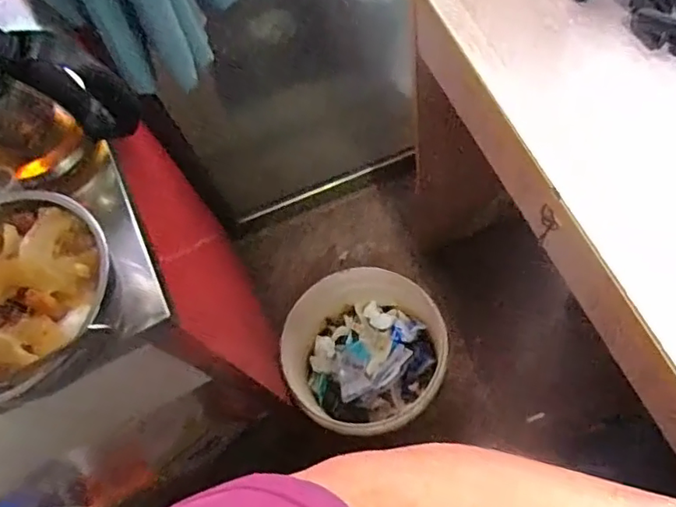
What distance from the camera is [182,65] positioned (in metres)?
0.602

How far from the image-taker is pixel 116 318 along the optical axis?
44.4 cm

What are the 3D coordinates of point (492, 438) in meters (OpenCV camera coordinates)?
(0.303, 0.362, 1.071)

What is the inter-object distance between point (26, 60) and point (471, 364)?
2.978 feet

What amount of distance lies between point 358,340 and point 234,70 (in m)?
0.658

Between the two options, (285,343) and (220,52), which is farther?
(220,52)

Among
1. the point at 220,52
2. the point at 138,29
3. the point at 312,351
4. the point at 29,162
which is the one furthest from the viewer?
the point at 220,52

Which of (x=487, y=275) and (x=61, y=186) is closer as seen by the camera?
(x=61, y=186)

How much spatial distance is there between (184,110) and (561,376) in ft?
3.141

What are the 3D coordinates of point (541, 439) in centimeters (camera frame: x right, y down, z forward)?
(38.8, 35.4, 103.3)

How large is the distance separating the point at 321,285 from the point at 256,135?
0.569 metres

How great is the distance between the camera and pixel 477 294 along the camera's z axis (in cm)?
115.1

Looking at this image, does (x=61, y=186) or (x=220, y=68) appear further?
(x=220, y=68)

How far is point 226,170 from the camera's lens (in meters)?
1.393

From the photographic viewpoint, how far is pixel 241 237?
4.253 feet

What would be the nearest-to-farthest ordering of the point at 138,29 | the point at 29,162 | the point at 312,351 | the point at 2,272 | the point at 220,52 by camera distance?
the point at 2,272 → the point at 29,162 → the point at 138,29 → the point at 312,351 → the point at 220,52

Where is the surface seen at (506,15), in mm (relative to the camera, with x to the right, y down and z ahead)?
(143, -201, 470)

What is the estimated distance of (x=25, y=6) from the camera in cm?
68.1

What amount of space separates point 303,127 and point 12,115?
951mm

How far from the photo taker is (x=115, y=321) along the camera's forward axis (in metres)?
0.445

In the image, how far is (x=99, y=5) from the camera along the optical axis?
0.548m

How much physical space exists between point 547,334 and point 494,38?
756 mm

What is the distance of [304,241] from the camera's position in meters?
1.284
